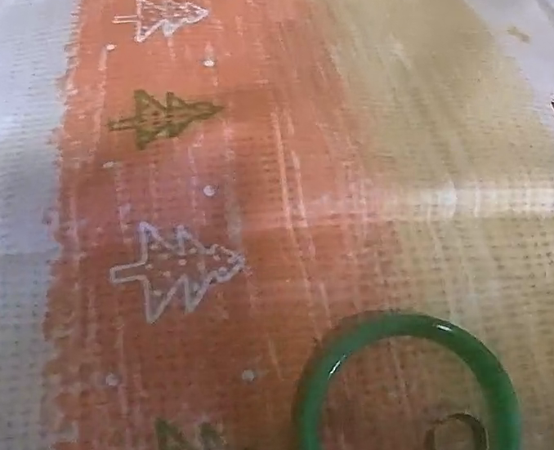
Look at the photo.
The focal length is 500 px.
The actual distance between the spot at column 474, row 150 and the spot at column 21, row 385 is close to 7.4 inches.
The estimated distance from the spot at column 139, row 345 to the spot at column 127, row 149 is 3.0 inches.
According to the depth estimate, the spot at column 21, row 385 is 5.0 inches from the camera.
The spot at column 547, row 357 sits 6.1 inches from the camera.
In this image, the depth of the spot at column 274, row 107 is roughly 7.7 inches.
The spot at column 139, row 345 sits 5.6 inches from the camera.
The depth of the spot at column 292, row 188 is 7.0 inches.
